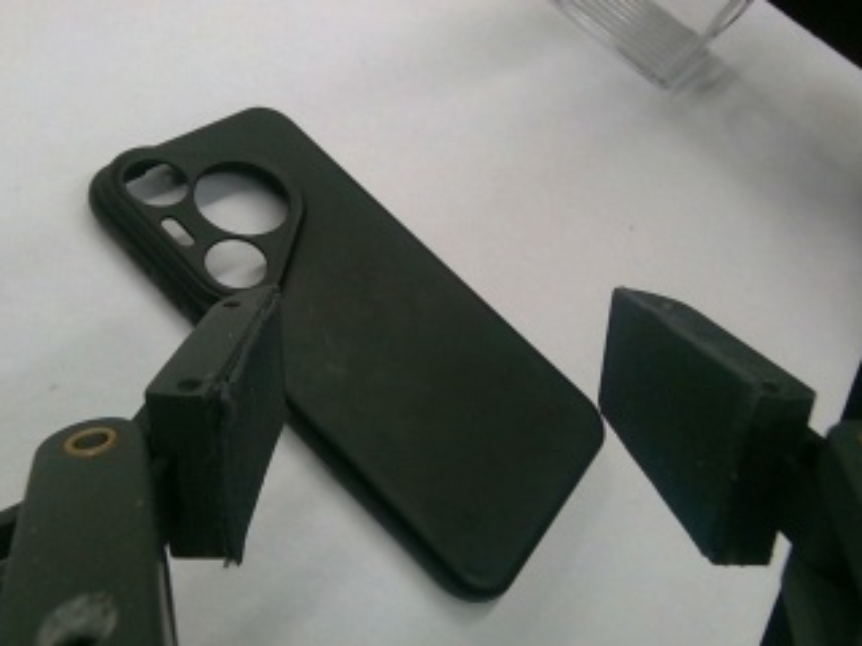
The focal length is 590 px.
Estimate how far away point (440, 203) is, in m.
0.226
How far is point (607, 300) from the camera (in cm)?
22.8
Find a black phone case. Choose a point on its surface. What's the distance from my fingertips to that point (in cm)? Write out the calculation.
Where the fingertips would meet: pixel (438, 356), depth ≈ 11.2 cm
Black phone case: pixel (451, 426), depth ≈ 16.5 cm
Forward = object depth - fingertip depth = 16.5 - 11.2 = 5.3 cm
Right of the fingertips ≈ 0.9 cm
Down from the fingertips ≈ 2.3 cm
Distance = sqrt(forward^2 + right^2 + down^2) = sqrt(5.3^2 + 0.9^2 + 2.3^2) = 5.8 cm
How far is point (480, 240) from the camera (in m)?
0.223
